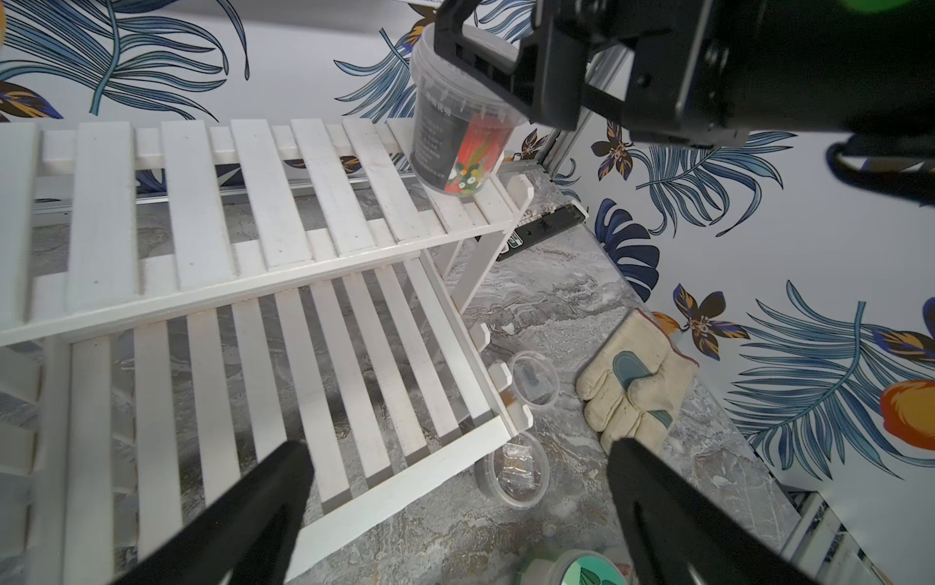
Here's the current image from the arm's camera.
(1) Estimate depth: the tub located at (456, 127). Answer in mm. Roughly is fine. Digits only.
Solution: 174
(2) how far to strafe and how far to raise or lower to aim at the tub located at (456, 127)
Answer in mm. Roughly is fine.
Solution: 2 left and 74 up
